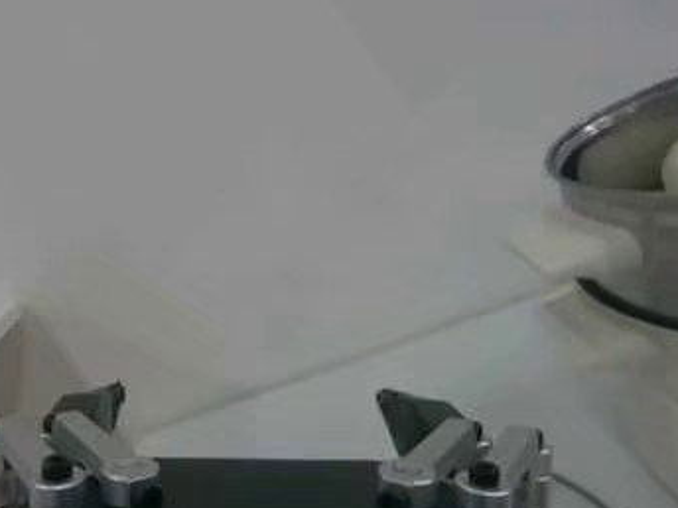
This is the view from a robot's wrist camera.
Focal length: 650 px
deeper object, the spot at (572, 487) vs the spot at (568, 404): the spot at (568, 404)
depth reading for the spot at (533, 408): 57 cm
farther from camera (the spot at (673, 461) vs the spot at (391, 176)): the spot at (391, 176)
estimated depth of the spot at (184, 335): 72 cm
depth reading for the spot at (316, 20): 64 cm
